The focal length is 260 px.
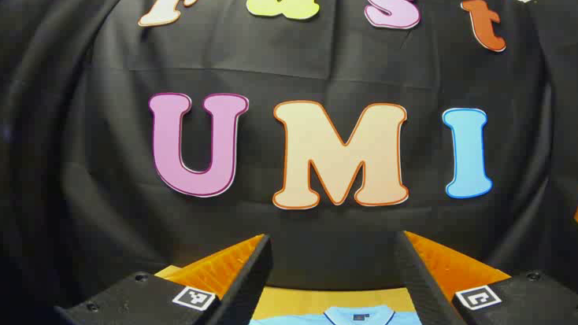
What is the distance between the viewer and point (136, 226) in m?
0.686

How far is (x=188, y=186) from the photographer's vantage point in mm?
645

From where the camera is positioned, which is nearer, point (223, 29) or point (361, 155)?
point (361, 155)

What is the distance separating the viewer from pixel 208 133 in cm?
64.1

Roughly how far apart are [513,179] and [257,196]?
0.726 m

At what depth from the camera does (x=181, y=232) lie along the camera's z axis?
668 mm

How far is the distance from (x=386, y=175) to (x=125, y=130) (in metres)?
0.772

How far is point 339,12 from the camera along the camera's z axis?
2.112 ft

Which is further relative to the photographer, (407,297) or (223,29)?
(223,29)

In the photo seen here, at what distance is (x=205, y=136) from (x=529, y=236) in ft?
3.464

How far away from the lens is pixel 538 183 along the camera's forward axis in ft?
1.611

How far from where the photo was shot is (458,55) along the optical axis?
558 mm

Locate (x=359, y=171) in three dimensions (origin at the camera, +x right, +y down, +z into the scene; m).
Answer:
(0.168, 0.026, 0.589)

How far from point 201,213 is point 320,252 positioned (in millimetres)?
330

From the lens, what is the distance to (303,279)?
634mm

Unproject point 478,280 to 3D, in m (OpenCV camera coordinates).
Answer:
(0.077, 0.064, 0.076)

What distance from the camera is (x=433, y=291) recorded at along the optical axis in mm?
77

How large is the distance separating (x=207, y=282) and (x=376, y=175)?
54.0cm

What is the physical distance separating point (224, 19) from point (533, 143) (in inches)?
42.64

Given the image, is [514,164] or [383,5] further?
[383,5]

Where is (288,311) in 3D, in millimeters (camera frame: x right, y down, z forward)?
(-24, 439, 547)
